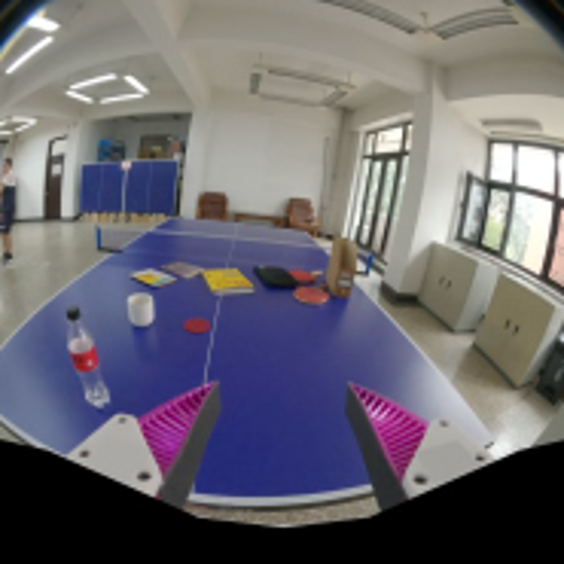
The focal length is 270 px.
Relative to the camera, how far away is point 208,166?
6.258 m

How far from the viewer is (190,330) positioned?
0.824m

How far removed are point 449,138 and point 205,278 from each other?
3637mm

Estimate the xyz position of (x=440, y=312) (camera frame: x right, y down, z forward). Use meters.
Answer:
(2.066, 0.390, 3.023)

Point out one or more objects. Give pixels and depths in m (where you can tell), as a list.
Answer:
- small white cup (141, 309): 0.758 m
- blue table (263, 373): 0.687 m
- yellow sheet (227, 282): 1.228 m
- clear water bottle (83, 358)
- pale floor (4, 297)

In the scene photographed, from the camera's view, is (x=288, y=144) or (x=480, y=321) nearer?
(x=480, y=321)

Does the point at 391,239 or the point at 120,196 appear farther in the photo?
the point at 120,196

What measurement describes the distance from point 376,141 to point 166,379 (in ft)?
20.971

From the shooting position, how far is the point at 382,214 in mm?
5049

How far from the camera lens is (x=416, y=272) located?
340.3 cm

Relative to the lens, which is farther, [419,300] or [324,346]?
[419,300]

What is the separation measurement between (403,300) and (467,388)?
75.25 inches

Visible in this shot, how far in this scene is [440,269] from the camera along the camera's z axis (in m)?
3.065

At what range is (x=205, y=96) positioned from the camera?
4.750 meters

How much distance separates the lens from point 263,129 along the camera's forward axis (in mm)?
6082

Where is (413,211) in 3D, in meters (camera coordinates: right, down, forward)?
(1.763, -0.952, 3.203)

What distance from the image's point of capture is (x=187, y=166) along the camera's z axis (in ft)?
19.081

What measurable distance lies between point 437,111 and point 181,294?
3.746 m
